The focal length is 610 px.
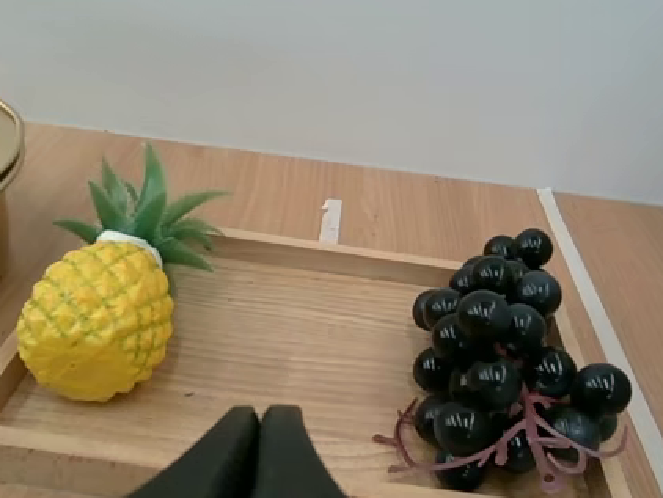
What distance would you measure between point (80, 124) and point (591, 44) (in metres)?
0.385

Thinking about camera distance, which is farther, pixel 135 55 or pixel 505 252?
pixel 135 55

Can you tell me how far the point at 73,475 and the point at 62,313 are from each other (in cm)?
6.1

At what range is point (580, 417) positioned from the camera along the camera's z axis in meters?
0.225

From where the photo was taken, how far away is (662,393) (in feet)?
1.027

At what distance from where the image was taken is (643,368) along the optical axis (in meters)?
0.326

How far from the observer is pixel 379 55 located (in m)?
0.437

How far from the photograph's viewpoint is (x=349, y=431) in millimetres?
262

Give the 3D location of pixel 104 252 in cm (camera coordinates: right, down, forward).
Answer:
(-9.3, 0.1, 25.1)

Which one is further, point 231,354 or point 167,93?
point 167,93

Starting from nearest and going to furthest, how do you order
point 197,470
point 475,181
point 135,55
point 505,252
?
1. point 197,470
2. point 505,252
3. point 135,55
4. point 475,181

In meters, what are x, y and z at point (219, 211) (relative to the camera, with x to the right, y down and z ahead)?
(-0.075, -0.025, 0.411)

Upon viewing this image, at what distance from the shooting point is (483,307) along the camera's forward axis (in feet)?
0.772

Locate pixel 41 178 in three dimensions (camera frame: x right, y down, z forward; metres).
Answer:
(-0.199, -0.048, 0.420)

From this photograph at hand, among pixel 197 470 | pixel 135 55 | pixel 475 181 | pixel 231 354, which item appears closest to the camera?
pixel 197 470

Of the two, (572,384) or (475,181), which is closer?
(572,384)

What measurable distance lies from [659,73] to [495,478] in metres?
0.328

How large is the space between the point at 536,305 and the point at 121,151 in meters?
0.334

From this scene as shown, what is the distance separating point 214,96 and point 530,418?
338mm

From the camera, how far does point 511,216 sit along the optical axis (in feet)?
1.466

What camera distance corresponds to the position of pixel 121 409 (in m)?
0.258

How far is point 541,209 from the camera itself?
461 millimetres
